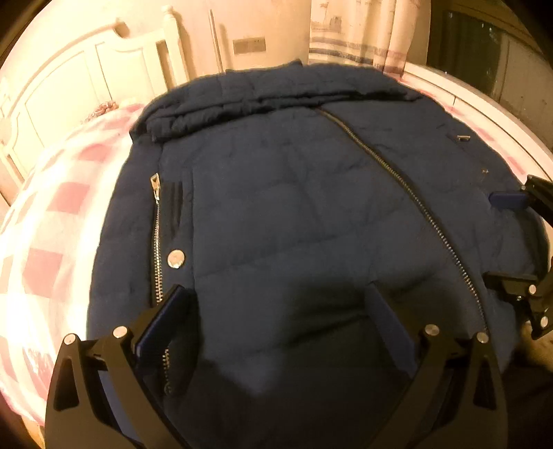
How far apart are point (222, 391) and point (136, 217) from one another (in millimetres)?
146

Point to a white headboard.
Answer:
[86,79]

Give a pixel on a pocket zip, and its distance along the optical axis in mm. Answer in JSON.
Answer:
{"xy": [157, 249], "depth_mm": 131}

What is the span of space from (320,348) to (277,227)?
7.3 centimetres

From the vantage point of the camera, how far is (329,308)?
96 millimetres

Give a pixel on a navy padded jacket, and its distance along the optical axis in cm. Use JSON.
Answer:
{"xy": [294, 207], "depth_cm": 13.7}

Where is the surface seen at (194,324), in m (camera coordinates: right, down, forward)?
(-0.042, 0.050, 0.098)

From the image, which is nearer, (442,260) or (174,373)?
(174,373)

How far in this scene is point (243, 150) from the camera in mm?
185

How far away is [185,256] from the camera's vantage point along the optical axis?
0.126m

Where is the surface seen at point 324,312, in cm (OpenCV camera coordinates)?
(2.3, 4.1, 9.5)

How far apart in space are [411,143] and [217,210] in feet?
0.665

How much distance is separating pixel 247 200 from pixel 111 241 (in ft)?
0.392

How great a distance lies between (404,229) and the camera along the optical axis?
0.117 m

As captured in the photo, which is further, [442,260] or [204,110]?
[204,110]

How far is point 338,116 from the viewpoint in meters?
0.208

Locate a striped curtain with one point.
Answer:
(356, 35)

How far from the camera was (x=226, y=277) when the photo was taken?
11.3 centimetres

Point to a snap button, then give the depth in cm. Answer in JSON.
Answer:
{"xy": [175, 259], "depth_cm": 12.4}

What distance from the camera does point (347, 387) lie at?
7.2 centimetres

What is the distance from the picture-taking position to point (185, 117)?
214 millimetres

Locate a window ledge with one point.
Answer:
(485, 111)
